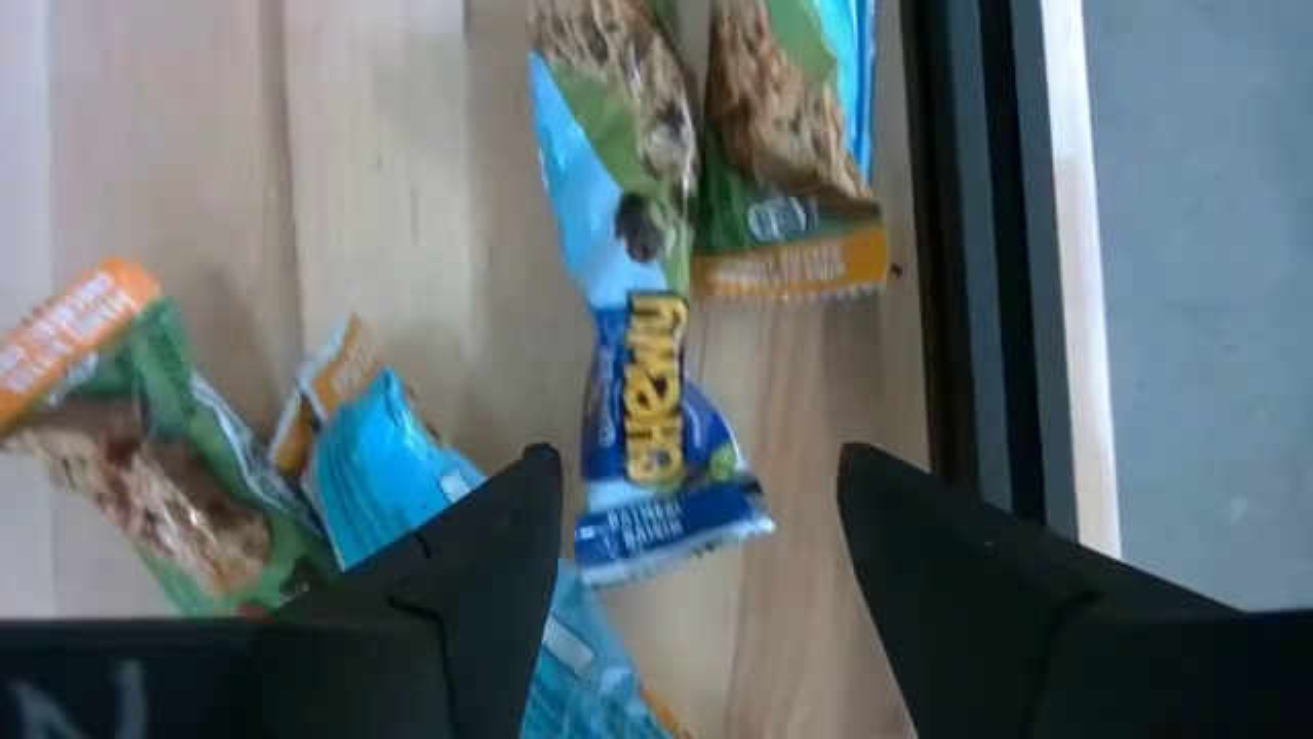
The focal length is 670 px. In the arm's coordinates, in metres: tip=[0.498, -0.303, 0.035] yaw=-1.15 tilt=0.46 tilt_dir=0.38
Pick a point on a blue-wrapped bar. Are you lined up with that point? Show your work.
Blue-wrapped bar: at (647, 411)
Spot straight below the gripper: (709, 471)
Gap right in the picture ≈ -0.012 m
Gap up in the picture ≈ 0.011 m
Picture right, in the arm's axes = (cos(yaw), sin(yaw)) = (cos(-1.15), sin(-1.15)) = (0.408, -0.913)
Picture up, in the arm's axes = (-sin(yaw), cos(yaw)) = (0.913, 0.408)
Move = gap right × picture right + gap up × picture up = -0.012 × (0.408, -0.913) + 0.011 × (0.913, 0.408) = (0.005, 0.015) m
Goal = tip + move = (0.498, -0.303) + (0.005, 0.015) = (0.503, -0.288) m
Distance to move = √(0.005² + 0.015²) = 0.016 m
Lined up (within 0.02 m)? 0.016 < 0.02, so yes
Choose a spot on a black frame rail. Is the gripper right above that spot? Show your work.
Black frame rail: at (985, 245)
Spot straight below the gripper: (709, 471)
Gap right in the picture ≈ 0.056 m
Gap up in the picture ≈ 0.045 m
Picture right, in the arm's axes = (cos(yaw), sin(yaw)) = (cos(-1.15), sin(-1.15)) = (0.408, -0.913)
Picture up, in the arm's axes = (-sin(yaw), cos(yaw)) = (0.913, 0.408)
Move = gap right × picture right + gap up × picture up = 0.056 × (0.408, -0.913) + 0.045 × (0.913, 0.408) = (0.064, -0.033) m
Goal = tip + move = (0.498, -0.303) + (0.064, -0.033) = (0.562, -0.336) m
Distance to move = √(0.064² + (-0.033)²) = 0.072 m
Lined up (within 0.02 m)? 0.072 ≥ 0.02, so no
